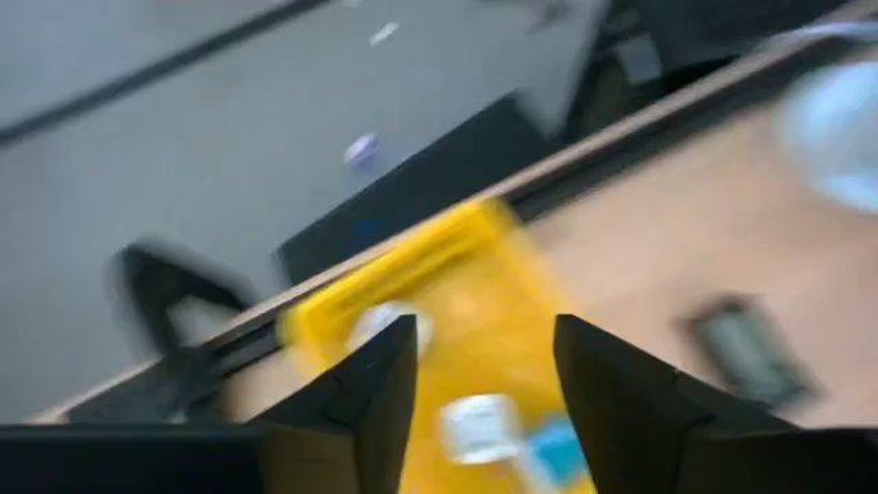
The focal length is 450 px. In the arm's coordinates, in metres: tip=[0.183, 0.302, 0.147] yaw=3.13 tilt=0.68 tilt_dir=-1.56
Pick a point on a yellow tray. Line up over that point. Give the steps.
Yellow tray: pixel (461, 269)
Where the gripper would land: (468, 371)
Error right in the image ≈ -0.003 m
Error up in the image ≈ 0.056 m
Image right, in the arm's axes = (cos(yaw), sin(yaw)) = (cos(3.13), sin(3.13)) = (-1.000, 0.012)
Image up, in the arm's axes = (-sin(yaw), cos(yaw)) = (-0.012, -1.000)
Move = error right × image right + error up × image up = -0.003 × (-1.000, 0.012) + 0.056 × (-0.012, -1.000) = (0.002, -0.056) m
Goal = tip + move = (0.183, 0.302) + (0.002, -0.056) = (0.185, 0.246) m
Distance to move = √(0.002² + (-0.056)²) = 0.056 m
Lined up already (within 0.02 m)? 0.056 ≥ 0.02, so no
